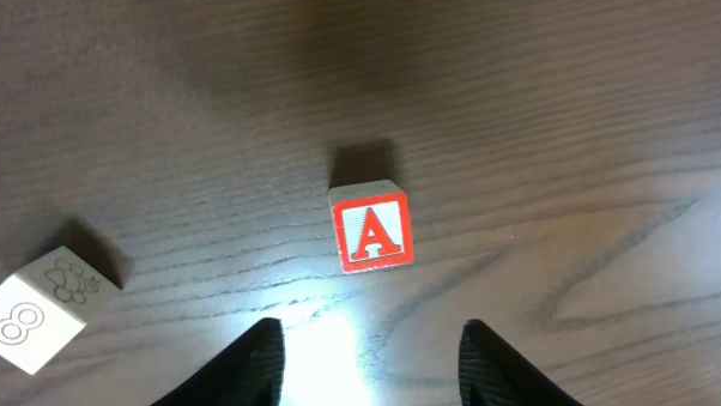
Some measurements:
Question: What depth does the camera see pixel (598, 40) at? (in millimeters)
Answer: Around 178 millimeters

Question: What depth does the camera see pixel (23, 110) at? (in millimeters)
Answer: Around 153 millimeters

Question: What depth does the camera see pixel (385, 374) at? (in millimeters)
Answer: Around 203 millimeters

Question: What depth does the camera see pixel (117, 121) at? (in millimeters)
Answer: Around 158 millimeters

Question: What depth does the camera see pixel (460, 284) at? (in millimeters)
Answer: Around 197 millimeters

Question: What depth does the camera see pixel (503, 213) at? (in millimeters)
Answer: Around 192 millimeters

